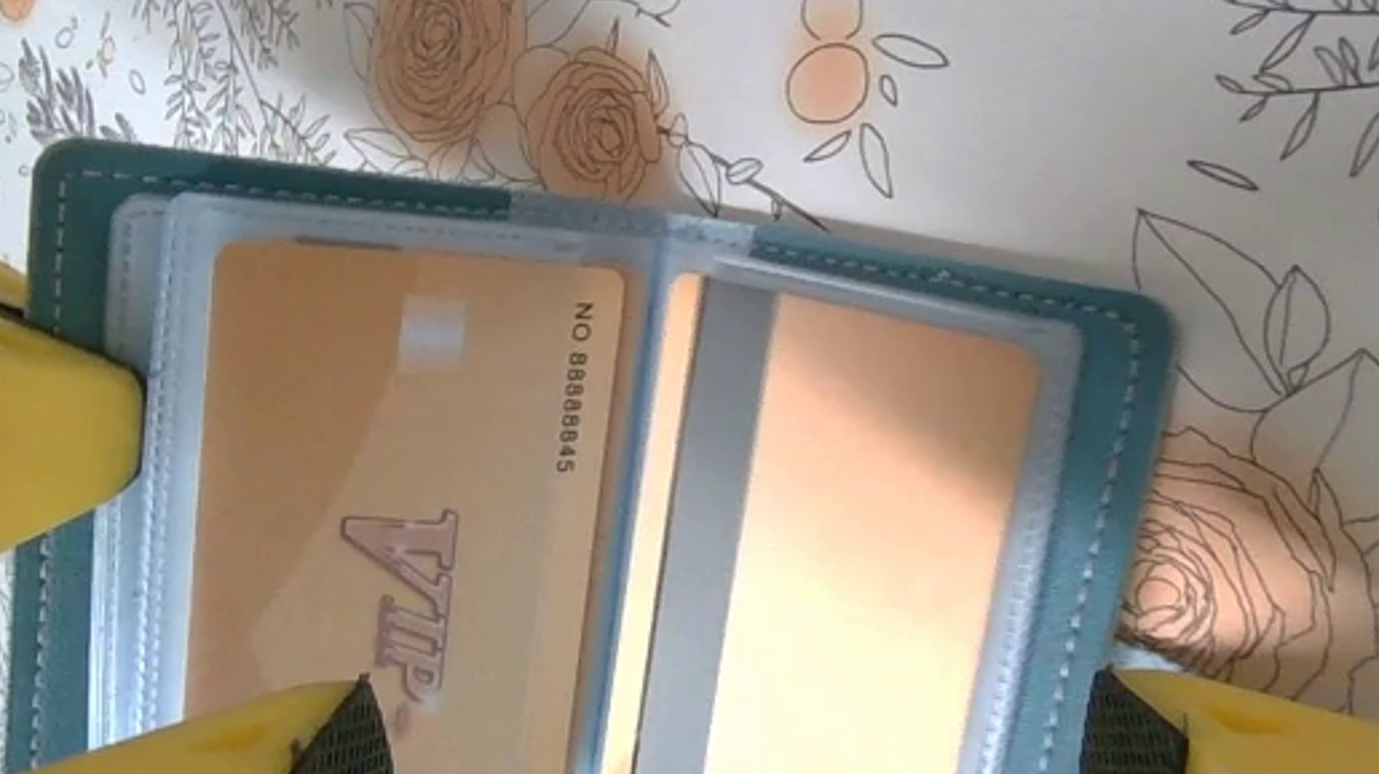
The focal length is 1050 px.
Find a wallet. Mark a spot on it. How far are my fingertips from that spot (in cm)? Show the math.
Where the fingertips would meet: at (738, 724), depth ≈ 9.3 cm
Wallet: at (708, 534), depth ≈ 15.4 cm
Forward = object depth - fingertip depth = 15.4 - 9.3 = 6.1 cm
Right of the fingertips ≈ -0.4 cm
Down from the fingertips ≈ -0.5 cm
Distance = √(forward² + right² + down²) = √(6.1² + (-0.4)² + (-0.5)²) = 6.1 cm
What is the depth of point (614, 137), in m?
0.165
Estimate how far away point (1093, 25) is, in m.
0.124
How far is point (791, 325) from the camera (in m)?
0.146
